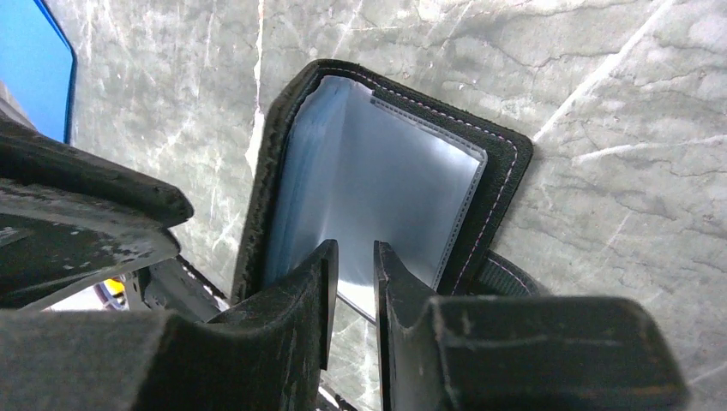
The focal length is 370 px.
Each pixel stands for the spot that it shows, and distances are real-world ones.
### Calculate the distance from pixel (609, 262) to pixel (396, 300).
Approx. 0.068 meters.

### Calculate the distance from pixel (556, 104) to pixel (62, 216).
Approx. 0.137 meters.

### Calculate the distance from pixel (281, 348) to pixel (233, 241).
Approx. 0.183 meters.

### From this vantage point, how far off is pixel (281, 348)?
Approx. 0.061 meters.

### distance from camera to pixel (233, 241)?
Approx. 0.230 meters.

